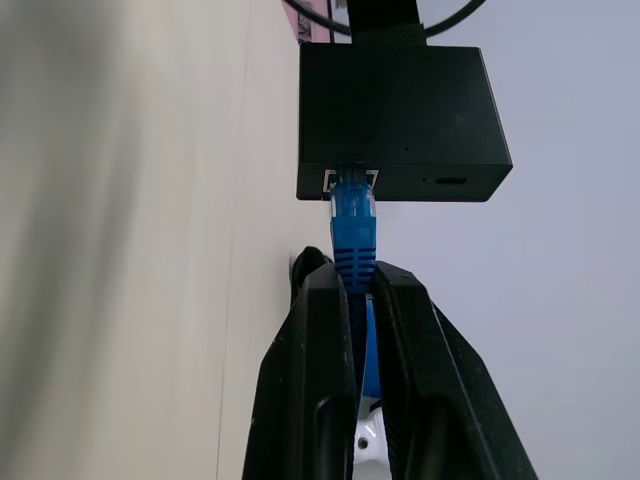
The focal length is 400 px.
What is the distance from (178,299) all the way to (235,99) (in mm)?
237

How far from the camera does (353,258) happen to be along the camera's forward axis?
9.6 cm

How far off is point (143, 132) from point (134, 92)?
1.01 inches

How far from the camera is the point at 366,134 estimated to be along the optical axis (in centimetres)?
10.5

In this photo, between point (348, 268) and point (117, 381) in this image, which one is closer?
point (348, 268)

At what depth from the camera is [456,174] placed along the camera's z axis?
0.346ft

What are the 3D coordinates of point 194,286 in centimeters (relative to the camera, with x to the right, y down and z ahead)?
(-8.5, 3.4, 28.2)

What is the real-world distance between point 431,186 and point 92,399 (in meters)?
0.18

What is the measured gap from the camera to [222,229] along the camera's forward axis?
0.34 metres

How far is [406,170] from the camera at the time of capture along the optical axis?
0.340 feet

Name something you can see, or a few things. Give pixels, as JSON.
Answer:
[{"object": "blue Ethernet cable", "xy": [352, 225]}]

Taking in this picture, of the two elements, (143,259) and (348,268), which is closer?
(348,268)

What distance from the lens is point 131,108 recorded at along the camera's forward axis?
24.4cm

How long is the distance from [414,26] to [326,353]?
0.13 m

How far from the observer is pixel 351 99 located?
11.0 centimetres

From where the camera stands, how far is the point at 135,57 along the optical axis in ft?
0.84

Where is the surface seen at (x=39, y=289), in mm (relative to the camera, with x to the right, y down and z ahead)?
(-117, 22, 167)

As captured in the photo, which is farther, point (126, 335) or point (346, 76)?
point (126, 335)
